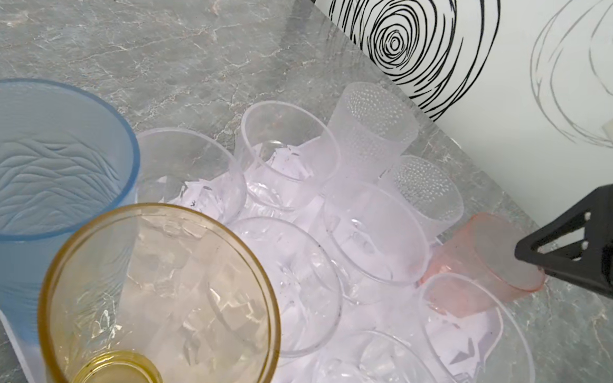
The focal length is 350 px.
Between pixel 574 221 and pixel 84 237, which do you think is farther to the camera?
pixel 574 221

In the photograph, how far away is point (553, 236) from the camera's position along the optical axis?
0.314 m

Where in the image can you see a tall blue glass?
(16, 167)

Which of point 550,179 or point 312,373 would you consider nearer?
point 312,373

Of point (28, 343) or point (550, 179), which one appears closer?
point (28, 343)

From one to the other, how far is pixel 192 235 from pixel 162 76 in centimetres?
33.5

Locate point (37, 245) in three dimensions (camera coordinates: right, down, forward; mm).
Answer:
(-96, 18, 111)

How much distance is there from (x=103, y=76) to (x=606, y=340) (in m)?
0.634

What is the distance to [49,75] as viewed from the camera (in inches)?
13.37

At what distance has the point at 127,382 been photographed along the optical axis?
7.94 inches

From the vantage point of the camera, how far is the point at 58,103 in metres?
0.157

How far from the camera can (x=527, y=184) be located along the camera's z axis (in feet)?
2.006

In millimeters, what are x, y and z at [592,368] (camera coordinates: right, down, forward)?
(297, 179, 417)

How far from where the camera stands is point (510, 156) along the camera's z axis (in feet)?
2.027

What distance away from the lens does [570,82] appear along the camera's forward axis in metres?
0.553

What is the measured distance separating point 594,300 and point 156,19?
654mm

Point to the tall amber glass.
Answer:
(159, 326)

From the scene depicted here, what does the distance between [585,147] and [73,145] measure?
621mm

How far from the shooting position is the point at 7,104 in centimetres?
14.6
